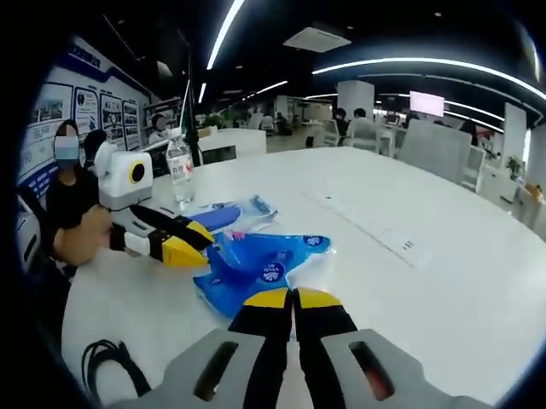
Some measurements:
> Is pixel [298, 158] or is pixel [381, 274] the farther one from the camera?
pixel [298, 158]
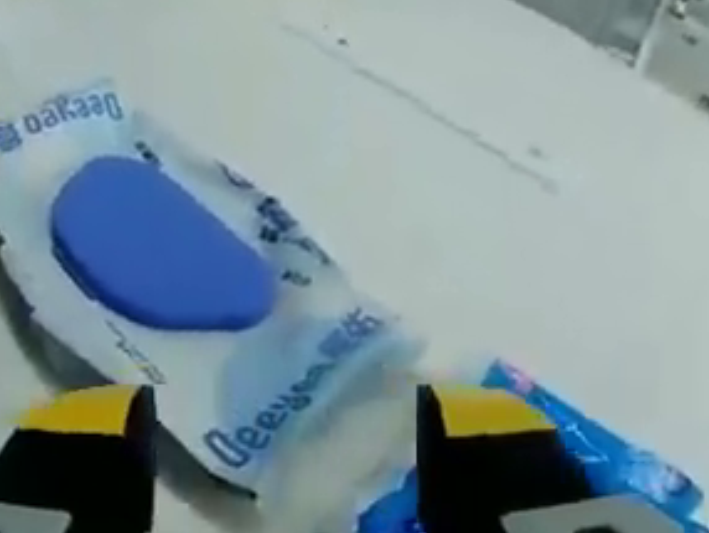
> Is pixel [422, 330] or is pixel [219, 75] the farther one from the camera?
pixel [219, 75]
